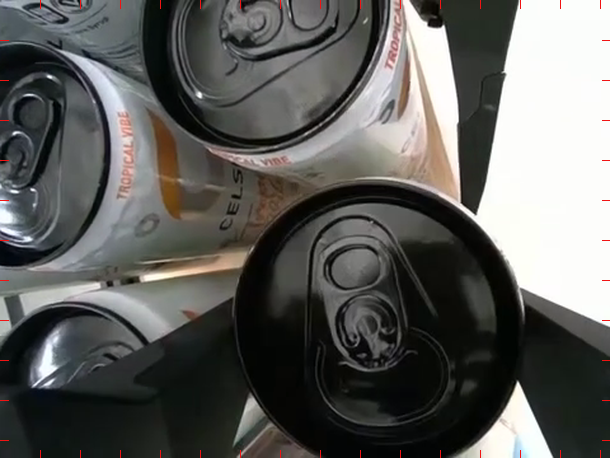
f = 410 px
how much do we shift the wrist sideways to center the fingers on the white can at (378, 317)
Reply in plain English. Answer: The sideways correction needed to align the end effector with the white can at (378, 317) is 0.1 inches to the left.
